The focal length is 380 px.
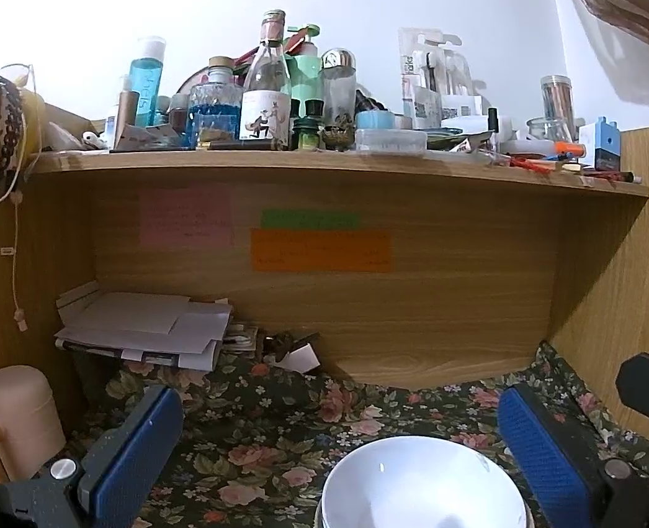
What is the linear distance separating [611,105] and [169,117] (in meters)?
0.685

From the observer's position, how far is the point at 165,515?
0.935 feet

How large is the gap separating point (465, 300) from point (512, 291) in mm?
94

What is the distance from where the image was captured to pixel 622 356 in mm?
409

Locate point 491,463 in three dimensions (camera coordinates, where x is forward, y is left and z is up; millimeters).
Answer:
(250, -131, -157)

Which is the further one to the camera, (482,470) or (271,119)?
(271,119)

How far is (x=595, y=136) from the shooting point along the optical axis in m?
0.416

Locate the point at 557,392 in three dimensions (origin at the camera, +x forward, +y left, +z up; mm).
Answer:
(546, -406, -222)

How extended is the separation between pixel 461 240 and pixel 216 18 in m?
0.537

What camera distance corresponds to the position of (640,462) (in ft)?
0.999

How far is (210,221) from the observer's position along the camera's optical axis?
0.544 m

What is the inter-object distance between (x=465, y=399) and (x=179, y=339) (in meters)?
0.454

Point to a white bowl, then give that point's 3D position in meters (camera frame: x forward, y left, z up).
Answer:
(425, 512), at (0.249, -0.079, -0.198)

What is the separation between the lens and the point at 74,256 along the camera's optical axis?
468mm

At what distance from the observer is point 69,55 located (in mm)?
484

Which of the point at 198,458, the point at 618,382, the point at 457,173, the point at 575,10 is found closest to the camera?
the point at 618,382

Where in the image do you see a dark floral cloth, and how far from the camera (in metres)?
[229,505], 0.318 metres

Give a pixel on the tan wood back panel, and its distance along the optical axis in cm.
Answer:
(465, 276), 58.8 cm

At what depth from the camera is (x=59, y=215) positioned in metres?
0.420
